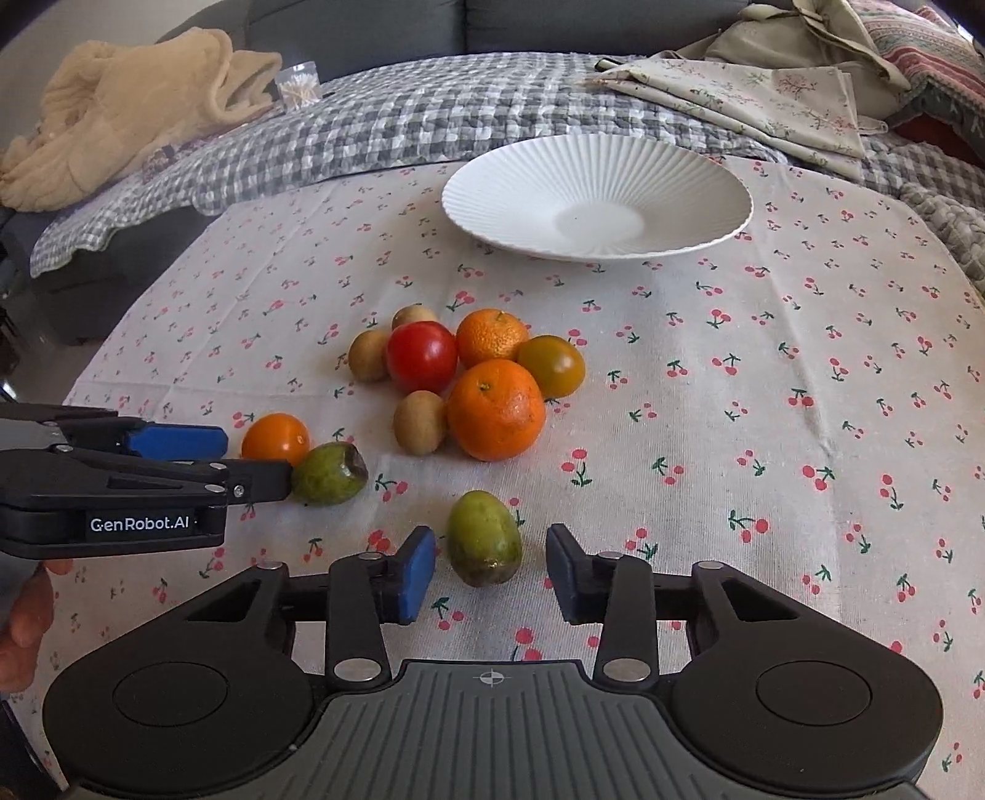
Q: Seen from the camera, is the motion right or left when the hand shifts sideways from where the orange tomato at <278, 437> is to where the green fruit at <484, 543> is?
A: right
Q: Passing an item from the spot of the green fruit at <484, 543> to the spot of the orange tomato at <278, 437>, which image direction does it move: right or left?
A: left
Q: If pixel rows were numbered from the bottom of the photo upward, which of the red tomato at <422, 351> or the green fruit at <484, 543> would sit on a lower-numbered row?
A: the green fruit
